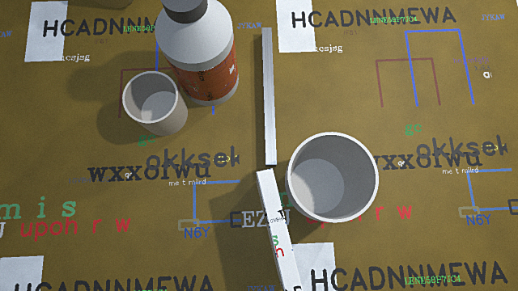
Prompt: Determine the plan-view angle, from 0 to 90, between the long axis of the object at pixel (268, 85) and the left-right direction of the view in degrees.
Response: Roughly 89 degrees

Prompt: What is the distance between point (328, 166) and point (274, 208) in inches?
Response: Roughly 3.7 inches

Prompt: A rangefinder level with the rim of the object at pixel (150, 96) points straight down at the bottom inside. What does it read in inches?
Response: Roughly 1.6 inches

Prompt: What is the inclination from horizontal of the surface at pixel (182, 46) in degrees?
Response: Roughly 58 degrees

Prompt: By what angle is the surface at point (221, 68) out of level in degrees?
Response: Roughly 90 degrees

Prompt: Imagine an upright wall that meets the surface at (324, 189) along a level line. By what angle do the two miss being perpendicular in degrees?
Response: Roughly 0 degrees

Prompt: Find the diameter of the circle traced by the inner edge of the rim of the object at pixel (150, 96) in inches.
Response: Roughly 1.8 inches

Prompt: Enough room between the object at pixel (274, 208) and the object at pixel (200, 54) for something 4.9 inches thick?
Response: No

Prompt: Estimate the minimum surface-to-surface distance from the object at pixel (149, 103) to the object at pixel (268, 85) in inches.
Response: Roughly 3.1 inches

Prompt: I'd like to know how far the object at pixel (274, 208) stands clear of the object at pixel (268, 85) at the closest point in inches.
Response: Roughly 0.5 inches

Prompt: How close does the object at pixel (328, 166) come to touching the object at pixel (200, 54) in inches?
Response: Roughly 3.6 inches

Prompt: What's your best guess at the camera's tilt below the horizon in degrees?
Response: Roughly 77 degrees

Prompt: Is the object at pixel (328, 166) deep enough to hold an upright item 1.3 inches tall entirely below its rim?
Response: Yes

